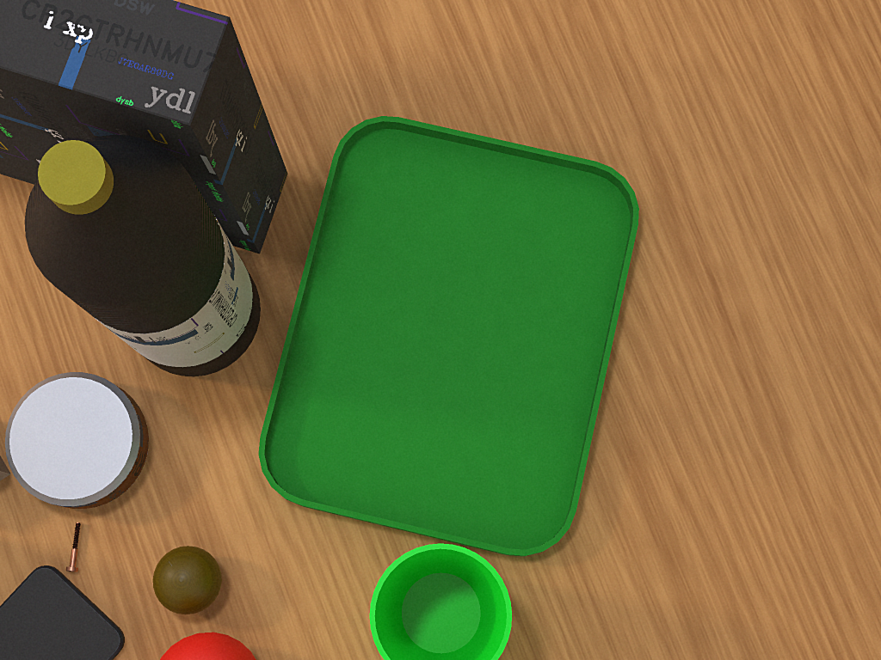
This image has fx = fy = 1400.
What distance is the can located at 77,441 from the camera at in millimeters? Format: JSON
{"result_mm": 876}
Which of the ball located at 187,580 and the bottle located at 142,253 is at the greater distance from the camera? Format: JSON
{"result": "ball"}
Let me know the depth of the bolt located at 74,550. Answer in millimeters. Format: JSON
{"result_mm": 892}
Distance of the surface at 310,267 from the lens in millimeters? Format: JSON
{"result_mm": 914}
